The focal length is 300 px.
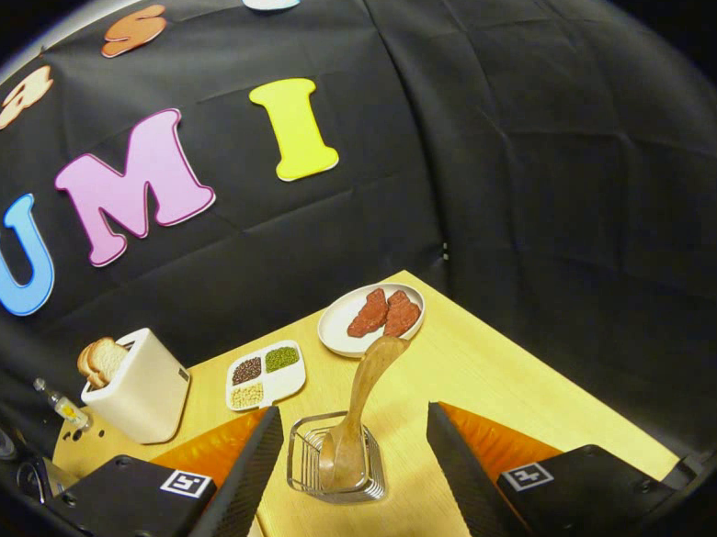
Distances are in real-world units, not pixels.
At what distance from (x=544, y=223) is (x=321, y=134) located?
24.75 inches

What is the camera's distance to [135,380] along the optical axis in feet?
1.119

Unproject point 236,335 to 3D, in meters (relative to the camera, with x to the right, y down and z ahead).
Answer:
(-0.312, 0.193, 0.690)

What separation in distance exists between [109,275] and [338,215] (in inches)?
23.95

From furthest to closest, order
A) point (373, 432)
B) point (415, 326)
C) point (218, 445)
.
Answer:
1. point (415, 326)
2. point (373, 432)
3. point (218, 445)

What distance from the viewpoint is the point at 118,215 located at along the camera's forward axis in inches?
18.92

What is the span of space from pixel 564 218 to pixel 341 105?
66.3 cm

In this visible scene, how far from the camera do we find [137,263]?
530 millimetres

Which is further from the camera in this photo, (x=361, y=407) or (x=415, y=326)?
(x=415, y=326)

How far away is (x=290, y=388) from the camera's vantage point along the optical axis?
0.414 meters

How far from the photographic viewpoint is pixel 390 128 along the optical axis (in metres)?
0.760

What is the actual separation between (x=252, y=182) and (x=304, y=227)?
183mm

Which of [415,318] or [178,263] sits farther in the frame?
[178,263]

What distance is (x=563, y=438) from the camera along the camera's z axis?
206 millimetres

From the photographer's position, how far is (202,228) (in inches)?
23.38

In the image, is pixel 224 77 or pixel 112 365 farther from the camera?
pixel 224 77

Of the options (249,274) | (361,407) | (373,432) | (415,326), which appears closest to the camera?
(361,407)

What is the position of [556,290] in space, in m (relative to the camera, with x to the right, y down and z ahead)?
(0.557, 0.063, 0.685)

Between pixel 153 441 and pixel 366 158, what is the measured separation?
895 millimetres

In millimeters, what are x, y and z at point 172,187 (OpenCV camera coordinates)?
(-411, -210, 534)

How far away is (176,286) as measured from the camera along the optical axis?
0.591 metres

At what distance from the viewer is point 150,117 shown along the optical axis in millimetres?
453

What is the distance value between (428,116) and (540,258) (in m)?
0.559
